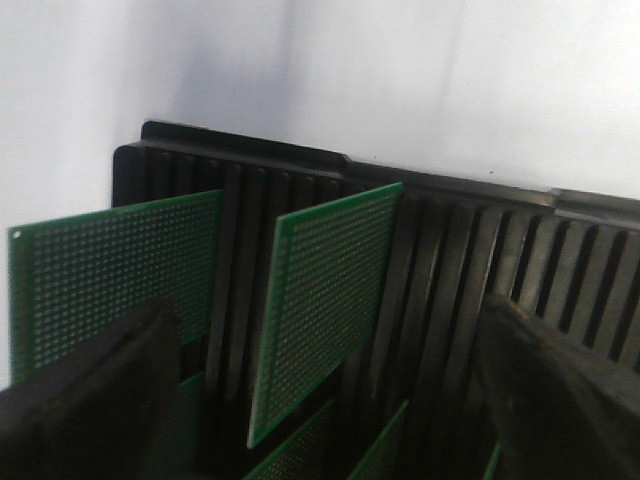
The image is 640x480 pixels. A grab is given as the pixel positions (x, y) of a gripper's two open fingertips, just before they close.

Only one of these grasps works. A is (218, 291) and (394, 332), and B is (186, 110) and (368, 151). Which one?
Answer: A

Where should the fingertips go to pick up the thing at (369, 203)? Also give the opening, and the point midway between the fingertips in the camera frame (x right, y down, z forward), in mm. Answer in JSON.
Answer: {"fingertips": [[291, 423], [350, 171]], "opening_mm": 77, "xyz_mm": [0, 24, 141]}

